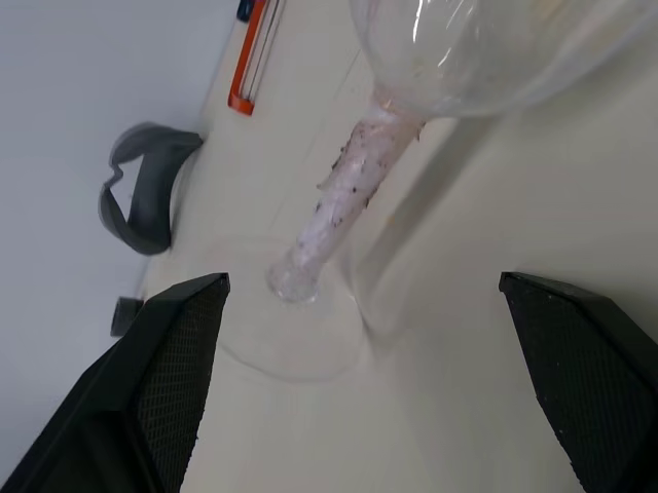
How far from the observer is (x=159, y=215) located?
0.54 m

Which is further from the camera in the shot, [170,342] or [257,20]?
[257,20]

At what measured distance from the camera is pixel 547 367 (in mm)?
82

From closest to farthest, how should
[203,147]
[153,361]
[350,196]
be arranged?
1. [153,361]
2. [350,196]
3. [203,147]

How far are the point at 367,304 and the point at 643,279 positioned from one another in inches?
3.83

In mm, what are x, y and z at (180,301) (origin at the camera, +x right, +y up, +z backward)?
(-27, -10, -75)

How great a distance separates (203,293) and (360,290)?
0.329ft

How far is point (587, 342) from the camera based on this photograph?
0.229 feet

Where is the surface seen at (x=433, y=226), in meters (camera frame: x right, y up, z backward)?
(0.037, 0.007, -0.142)

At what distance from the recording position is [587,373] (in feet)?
0.23

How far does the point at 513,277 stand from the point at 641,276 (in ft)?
0.08

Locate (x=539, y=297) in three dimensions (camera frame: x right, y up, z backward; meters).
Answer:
(0.044, -0.010, -0.084)

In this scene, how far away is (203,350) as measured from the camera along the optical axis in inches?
3.20

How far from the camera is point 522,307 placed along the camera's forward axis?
90mm

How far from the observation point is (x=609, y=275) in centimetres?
9.2

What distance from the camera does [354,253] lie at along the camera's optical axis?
18.4 centimetres

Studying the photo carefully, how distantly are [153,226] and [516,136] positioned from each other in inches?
19.54

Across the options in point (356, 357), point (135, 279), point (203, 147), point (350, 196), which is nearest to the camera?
point (350, 196)

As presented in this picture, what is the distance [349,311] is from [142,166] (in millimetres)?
434

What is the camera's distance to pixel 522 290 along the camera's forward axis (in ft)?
0.30

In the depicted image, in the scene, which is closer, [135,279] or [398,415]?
[398,415]

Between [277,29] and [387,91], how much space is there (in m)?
0.31

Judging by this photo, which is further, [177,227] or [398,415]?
[177,227]
